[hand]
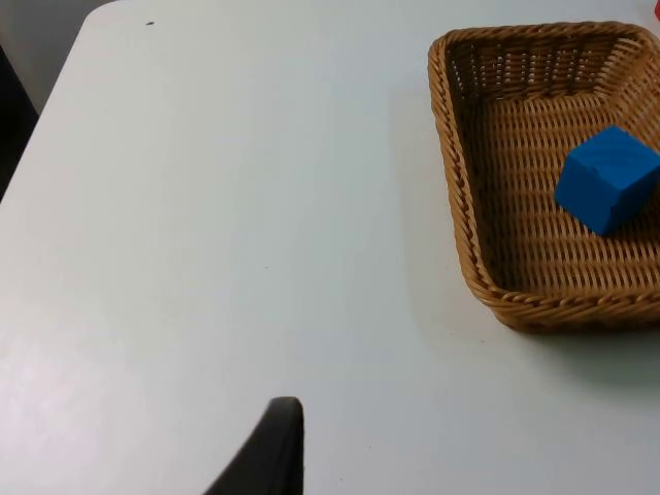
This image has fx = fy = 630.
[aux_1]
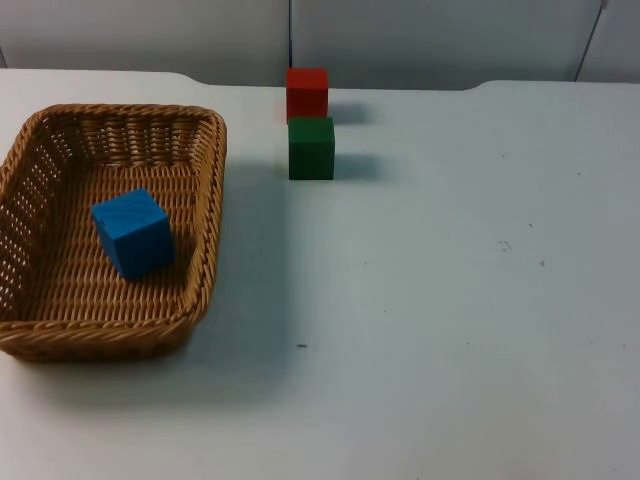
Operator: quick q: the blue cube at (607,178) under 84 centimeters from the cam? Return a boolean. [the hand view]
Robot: true
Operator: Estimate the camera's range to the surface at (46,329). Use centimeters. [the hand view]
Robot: 48.1
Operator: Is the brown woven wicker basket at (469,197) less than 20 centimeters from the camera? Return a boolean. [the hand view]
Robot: false
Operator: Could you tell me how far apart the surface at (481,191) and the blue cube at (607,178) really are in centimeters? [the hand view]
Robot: 10.4
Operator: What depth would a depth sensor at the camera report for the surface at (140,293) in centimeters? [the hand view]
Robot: 49.6
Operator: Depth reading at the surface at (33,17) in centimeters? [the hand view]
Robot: 89.0
